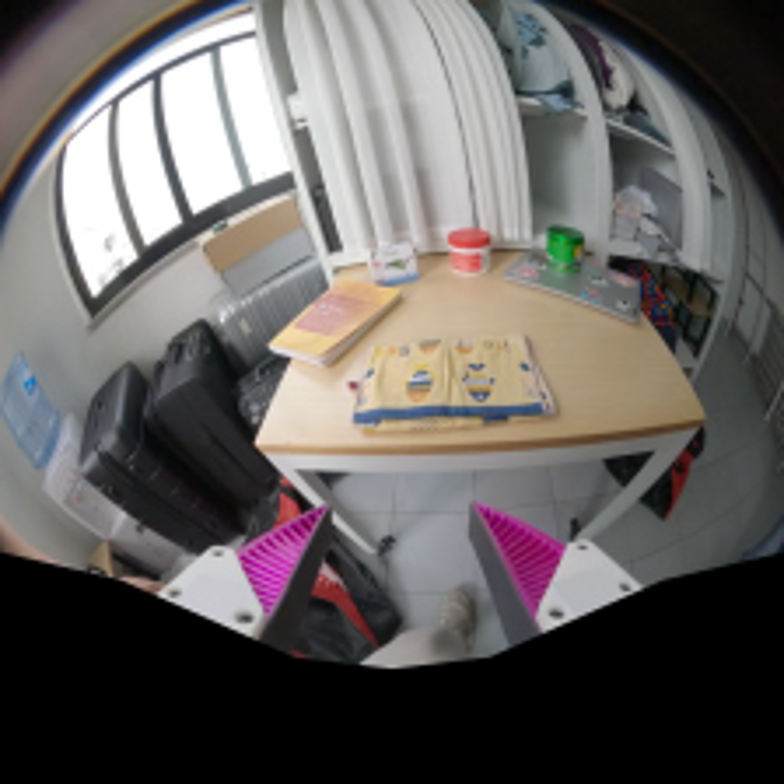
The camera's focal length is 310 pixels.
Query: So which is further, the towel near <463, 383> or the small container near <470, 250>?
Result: I think the small container.
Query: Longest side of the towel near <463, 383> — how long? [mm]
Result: Probably 258mm.
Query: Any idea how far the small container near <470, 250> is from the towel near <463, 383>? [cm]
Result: I get 35.2cm.
